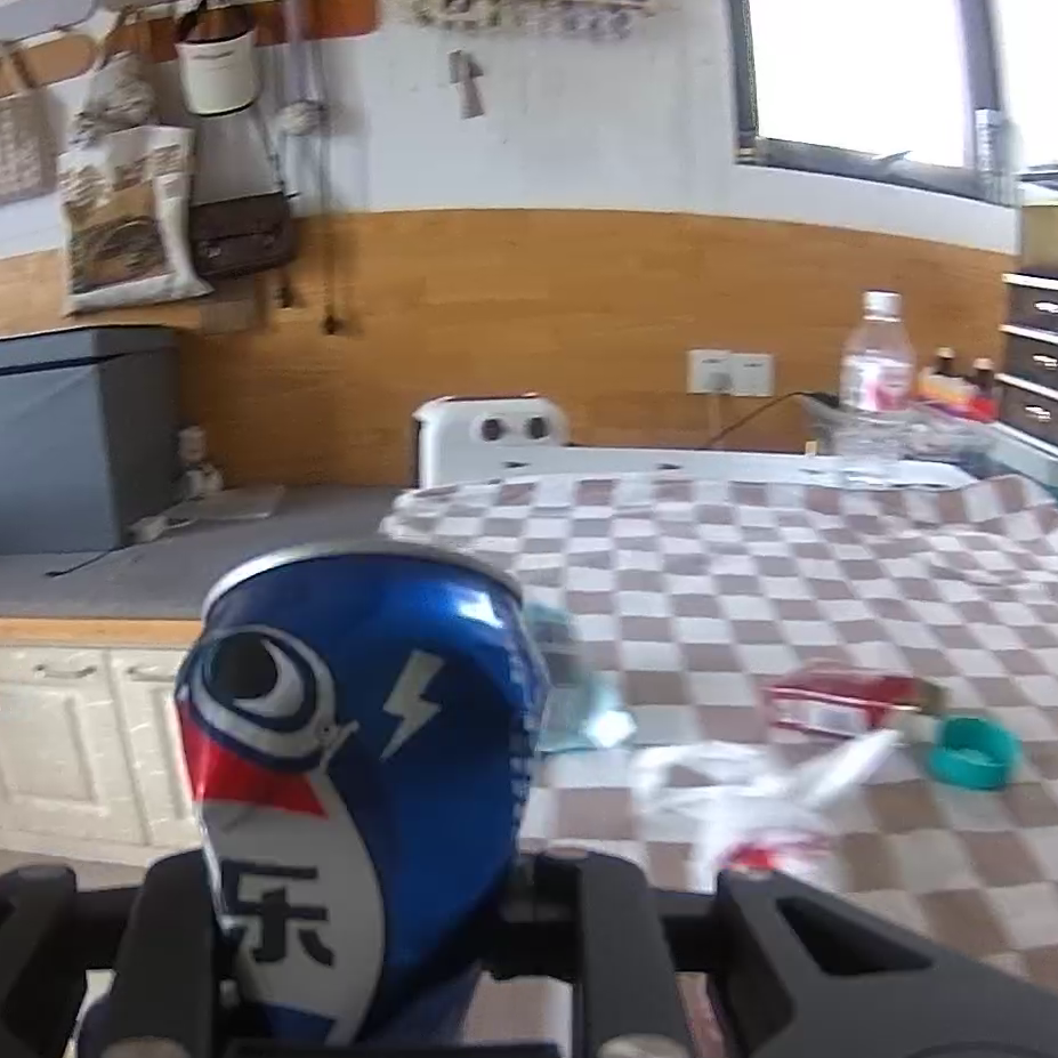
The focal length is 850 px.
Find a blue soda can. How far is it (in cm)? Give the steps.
Location: (361, 693)
Edge pixels: (195, 799), (529, 784)
Size in pixels = sqrt((529 - 195)**2 + (799 - 784)**2) = 334 px
True size ~ 3.6 cm
Depth = focal length * true size / size in pixels = 850 * 3.6 / 334 = 9.2 cm
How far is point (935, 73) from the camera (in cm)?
134.5
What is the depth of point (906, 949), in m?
0.068
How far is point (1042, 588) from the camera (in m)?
0.583
